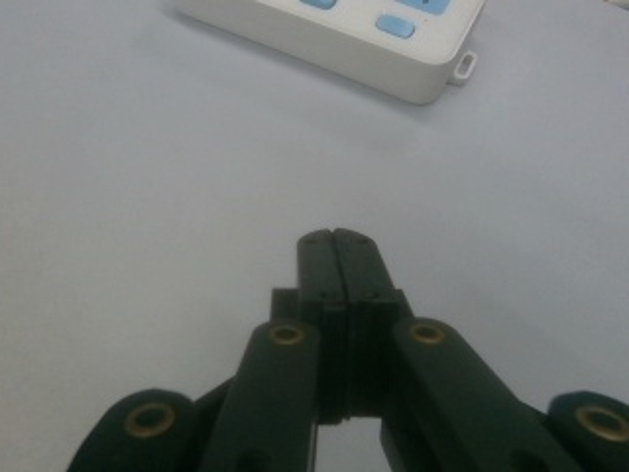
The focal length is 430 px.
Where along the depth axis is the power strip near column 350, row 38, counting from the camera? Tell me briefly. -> Depth: 20.6 centimeters.
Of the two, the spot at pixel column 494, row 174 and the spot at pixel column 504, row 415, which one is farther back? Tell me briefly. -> Probably the spot at pixel column 494, row 174.
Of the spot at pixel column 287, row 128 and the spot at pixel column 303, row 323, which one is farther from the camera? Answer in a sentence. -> I think the spot at pixel column 287, row 128.
